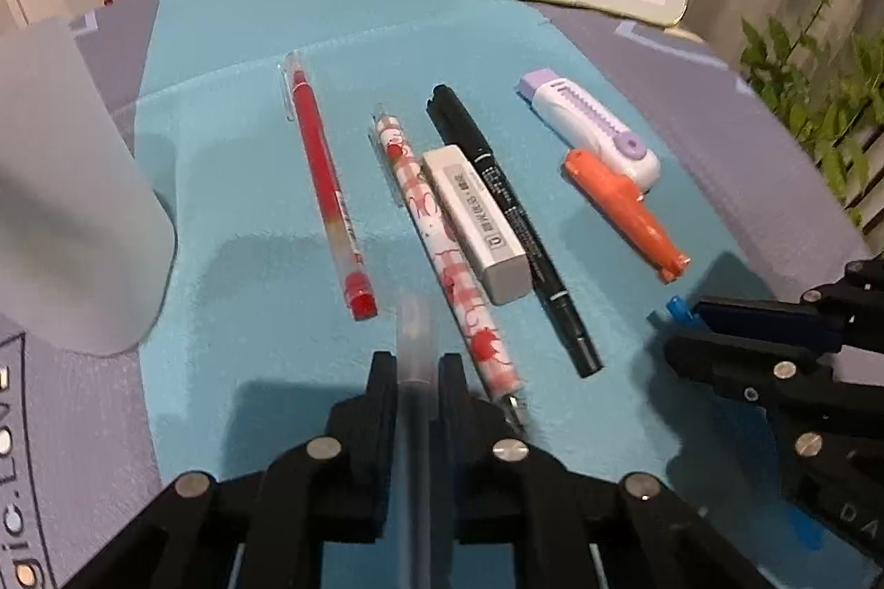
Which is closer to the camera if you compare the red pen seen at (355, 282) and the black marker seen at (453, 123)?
The red pen

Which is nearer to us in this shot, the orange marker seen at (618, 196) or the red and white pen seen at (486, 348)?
The red and white pen

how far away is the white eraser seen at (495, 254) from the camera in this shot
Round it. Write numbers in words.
Five inches

